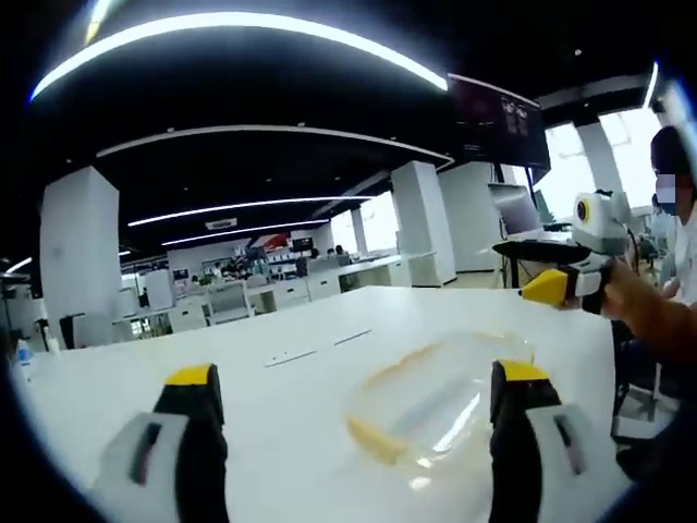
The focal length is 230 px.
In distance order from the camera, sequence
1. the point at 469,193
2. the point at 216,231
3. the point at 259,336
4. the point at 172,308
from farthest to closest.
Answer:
the point at 216,231
the point at 469,193
the point at 172,308
the point at 259,336

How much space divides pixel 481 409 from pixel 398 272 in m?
3.04

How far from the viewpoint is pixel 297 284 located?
245.2 centimetres

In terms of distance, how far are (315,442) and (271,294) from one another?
231.4cm

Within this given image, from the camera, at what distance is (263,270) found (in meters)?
5.57

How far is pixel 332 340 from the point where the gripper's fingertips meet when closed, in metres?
0.48

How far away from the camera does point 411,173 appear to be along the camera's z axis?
4.34m

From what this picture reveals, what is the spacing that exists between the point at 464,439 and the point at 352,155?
4.24m

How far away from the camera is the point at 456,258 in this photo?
5021 mm

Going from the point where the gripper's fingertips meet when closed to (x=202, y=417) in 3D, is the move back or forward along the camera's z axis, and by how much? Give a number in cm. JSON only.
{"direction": "back", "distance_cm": 7.0}

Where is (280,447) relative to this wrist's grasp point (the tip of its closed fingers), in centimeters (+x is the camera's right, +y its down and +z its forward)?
(-8.8, 17.8, 7.7)

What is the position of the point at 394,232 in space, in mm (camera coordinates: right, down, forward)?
(993, -672, 5569)

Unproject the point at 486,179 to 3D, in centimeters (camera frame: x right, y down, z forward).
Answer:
(284.3, -173.9, 415.5)

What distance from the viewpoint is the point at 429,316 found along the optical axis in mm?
610

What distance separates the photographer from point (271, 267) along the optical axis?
587.7 centimetres

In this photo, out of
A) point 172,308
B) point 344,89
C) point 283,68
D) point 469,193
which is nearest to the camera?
point 283,68

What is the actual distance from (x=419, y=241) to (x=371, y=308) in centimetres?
389.0

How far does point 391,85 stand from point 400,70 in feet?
0.91

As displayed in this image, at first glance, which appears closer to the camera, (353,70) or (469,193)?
(353,70)

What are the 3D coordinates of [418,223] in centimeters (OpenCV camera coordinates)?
(127.9, -71.6, 441.2)

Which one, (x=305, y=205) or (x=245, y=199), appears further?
(x=305, y=205)

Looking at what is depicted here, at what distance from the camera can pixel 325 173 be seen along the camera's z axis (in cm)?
442.8

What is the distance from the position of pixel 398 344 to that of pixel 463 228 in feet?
16.43

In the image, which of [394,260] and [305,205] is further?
[305,205]

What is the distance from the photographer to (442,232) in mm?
4430

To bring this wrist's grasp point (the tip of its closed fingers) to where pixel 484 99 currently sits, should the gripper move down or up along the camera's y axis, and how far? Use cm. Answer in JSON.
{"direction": "up", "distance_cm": 67.4}

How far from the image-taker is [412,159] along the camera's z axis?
4383mm
